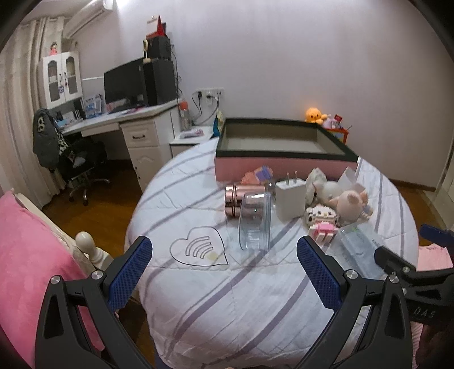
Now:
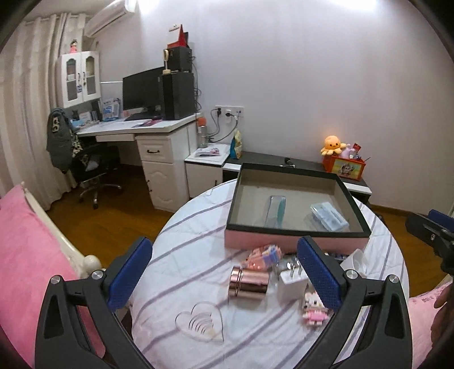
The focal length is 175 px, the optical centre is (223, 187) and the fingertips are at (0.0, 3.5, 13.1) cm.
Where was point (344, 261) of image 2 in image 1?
[338, 181]
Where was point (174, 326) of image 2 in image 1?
[170, 255]
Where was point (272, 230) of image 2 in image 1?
[262, 152]
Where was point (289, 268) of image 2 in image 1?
[283, 180]
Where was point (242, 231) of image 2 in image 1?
[232, 157]
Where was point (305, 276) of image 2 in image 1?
[301, 182]
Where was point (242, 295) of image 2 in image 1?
[240, 212]
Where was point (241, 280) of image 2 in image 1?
[237, 194]
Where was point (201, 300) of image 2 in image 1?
[196, 225]
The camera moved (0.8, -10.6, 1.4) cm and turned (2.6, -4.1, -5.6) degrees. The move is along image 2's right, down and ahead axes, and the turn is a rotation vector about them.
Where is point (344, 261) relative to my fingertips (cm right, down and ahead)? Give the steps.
Same point in image 1: (338, 181)
Lens distortion: too large to triangulate
Depth by eye ≈ 22.7 cm
Right of the camera ≈ 20.8 cm
Down from the camera ≈ 12.8 cm
From the fingertips = (right, down, depth) - fingertips = (20.8, 12.8, 22.7) - (0.0, 3.5, 13.1) = (20.8, 9.3, 9.6) cm
Between the fingers? no
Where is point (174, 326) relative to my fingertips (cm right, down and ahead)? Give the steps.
Same point in image 1: (170, 255)
Lens distortion: too large to triangulate
Depth by eye ≈ 17.6 cm
Right of the camera ≈ -6.6 cm
Down from the camera ≈ 19.0 cm
From the fingertips = (right, down, depth) - fingertips = (-6.6, 19.0, 17.6) - (0.0, 3.5, 13.1) = (-6.6, 15.5, 4.5) cm
Between the fingers? no
